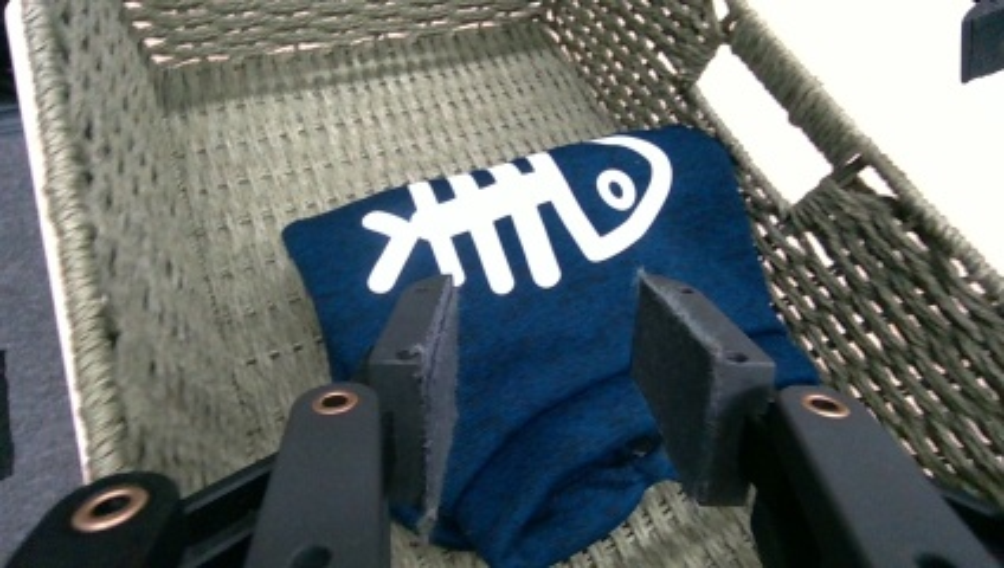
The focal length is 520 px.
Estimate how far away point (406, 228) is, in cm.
21.9
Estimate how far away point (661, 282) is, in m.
0.101
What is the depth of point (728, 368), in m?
0.073
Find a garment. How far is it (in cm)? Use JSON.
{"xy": [545, 228], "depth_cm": 22.5}
